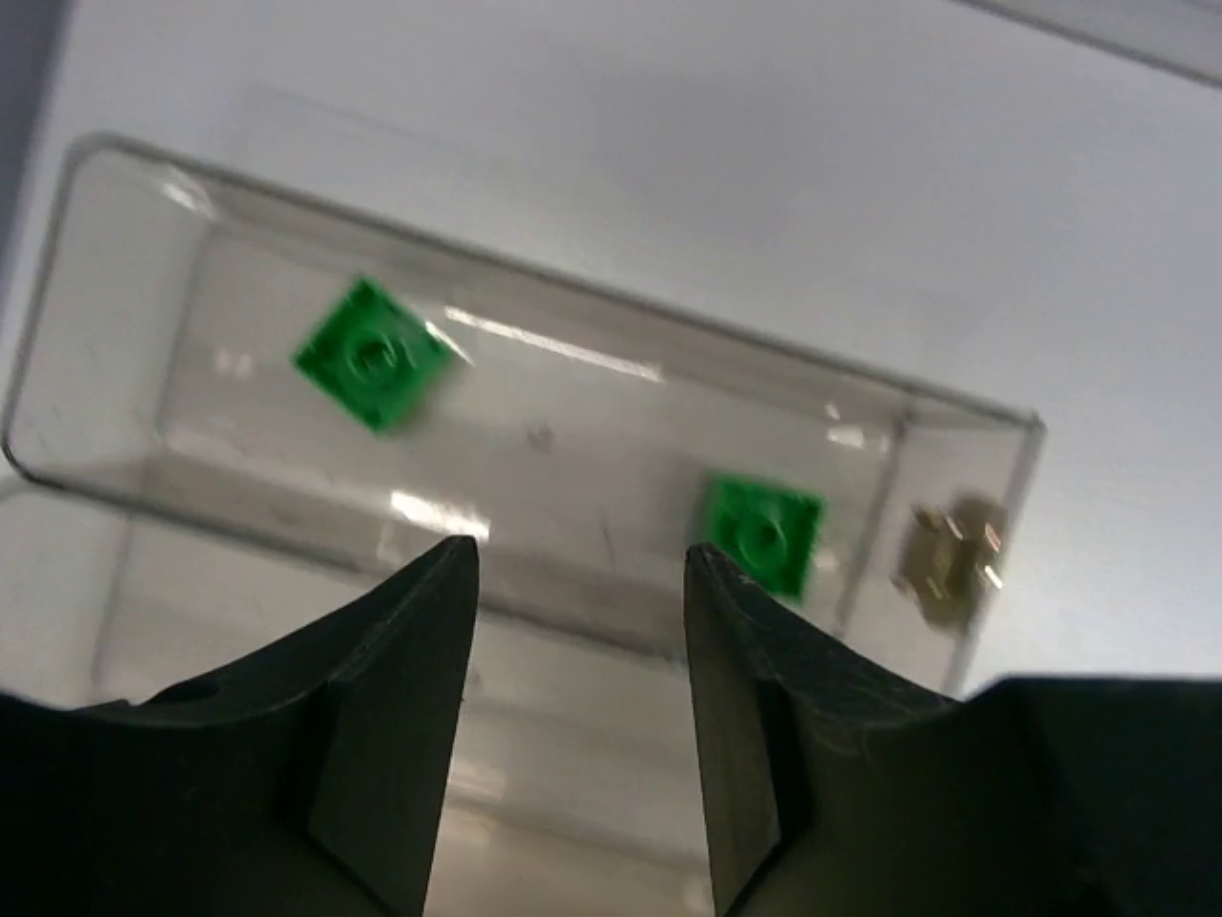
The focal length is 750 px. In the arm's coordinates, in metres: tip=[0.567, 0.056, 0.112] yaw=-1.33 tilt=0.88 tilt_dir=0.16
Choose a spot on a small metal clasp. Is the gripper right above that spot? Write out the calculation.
Small metal clasp: pixel (951, 553)
Where the gripper would land: (560, 522)
Error right in the picture ~ 0.101 m
Error up in the picture ~ -0.004 m
Picture right, in the arm's axes = (cos(yaw), sin(yaw)) = (cos(-1.33), sin(-1.33)) = (0.238, -0.971)
Picture up, in the arm's axes = (-sin(yaw), cos(yaw)) = (0.971, 0.238)
Move = error right * picture right + error up * picture up = 0.101 * (0.238, -0.971) + (-0.004) * (0.971, 0.238) = (0.020, -0.099) m
New position = tip + move = (0.567, 0.056) + (0.020, -0.099) = (0.587, -0.043) m
Distance to move = sqrt(0.020**2 + (-0.099)**2) = 0.101 m
Lined up (within 0.02 m)? 0.101 >= 0.02, so no
